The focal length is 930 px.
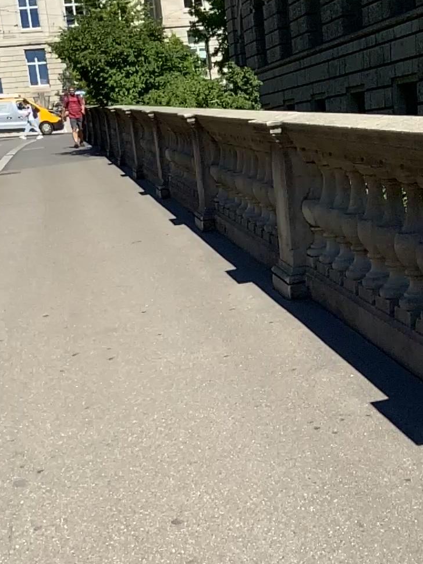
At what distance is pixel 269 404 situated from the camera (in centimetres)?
389

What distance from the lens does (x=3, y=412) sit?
4191 millimetres

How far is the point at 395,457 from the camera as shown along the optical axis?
3193mm

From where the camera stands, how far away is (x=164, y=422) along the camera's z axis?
3825 millimetres

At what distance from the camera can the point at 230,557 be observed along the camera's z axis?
8.66 feet

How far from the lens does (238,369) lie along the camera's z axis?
439cm

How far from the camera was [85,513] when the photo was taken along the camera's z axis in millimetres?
3071

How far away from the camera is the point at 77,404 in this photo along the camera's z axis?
417cm

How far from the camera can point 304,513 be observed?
9.36 ft
